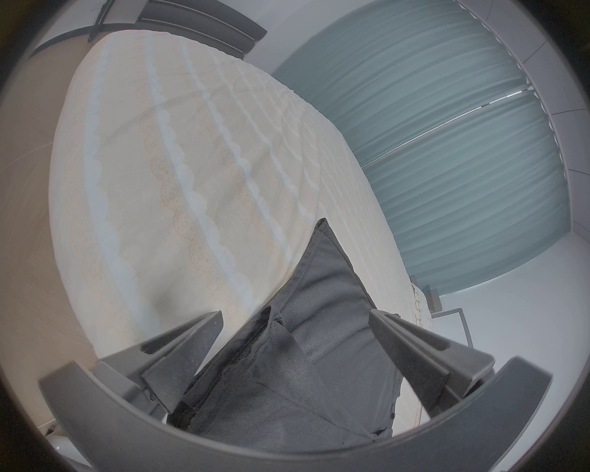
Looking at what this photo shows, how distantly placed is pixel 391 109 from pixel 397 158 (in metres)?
0.482

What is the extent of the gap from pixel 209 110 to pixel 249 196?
0.144 m

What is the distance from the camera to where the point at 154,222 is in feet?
0.317

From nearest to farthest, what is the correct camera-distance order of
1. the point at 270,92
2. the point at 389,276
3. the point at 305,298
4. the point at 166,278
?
the point at 166,278 → the point at 305,298 → the point at 270,92 → the point at 389,276

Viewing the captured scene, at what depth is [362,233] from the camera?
475 millimetres

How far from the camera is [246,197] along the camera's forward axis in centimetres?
17.6

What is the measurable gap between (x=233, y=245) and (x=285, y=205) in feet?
0.348

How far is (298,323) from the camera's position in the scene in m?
0.159

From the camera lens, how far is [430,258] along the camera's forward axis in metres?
1.443

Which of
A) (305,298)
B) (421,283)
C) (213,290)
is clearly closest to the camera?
(213,290)

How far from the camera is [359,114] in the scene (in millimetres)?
1255

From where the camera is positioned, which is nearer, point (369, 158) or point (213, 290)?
point (213, 290)

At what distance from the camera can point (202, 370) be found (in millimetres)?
83

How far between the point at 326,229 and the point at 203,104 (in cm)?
27.7

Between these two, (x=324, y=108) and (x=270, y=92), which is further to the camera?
(x=324, y=108)

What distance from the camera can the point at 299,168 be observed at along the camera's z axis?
0.296 m

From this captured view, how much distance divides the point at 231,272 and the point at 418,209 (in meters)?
1.786

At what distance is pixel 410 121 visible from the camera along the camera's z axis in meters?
1.050

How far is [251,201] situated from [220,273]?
9.0 cm

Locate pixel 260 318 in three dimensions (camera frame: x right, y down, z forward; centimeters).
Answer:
(-3.0, 7.3, 13.1)

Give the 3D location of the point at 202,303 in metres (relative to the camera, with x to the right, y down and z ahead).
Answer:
(-0.070, 0.051, 0.106)

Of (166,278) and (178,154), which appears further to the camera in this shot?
(178,154)

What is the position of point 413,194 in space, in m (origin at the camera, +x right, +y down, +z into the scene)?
(1.156, -0.411, 1.308)
